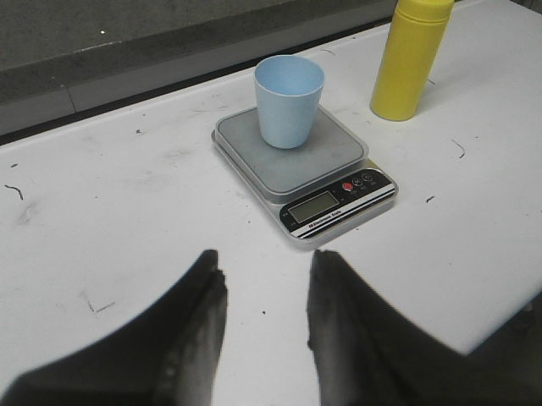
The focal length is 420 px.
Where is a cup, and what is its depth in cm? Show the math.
Position in the image: (289, 80)
Endpoints: (289, 55), (289, 148)
Span in the image = 148 - 55 = 93 px
Actual span ~ 10.1 cm
Depth = focal length * actual span / span in the image = 420 * 10.1 / 93 = 45.6 cm
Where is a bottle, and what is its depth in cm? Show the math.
Position in the image: (420, 20)
Endpoints: (384, 49), (432, 63)
Span in the image = sqrt((432 - 384)**2 + (63 - 49)**2) = 50 px
Actual span ~ 6.0 cm
Depth = focal length * actual span / span in the image = 420 * 6.0 / 50 = 50.4 cm
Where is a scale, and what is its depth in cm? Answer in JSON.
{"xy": [320, 188], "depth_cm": 45.7}
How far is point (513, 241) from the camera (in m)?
0.448
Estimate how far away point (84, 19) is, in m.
0.538
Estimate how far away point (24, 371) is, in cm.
33.5
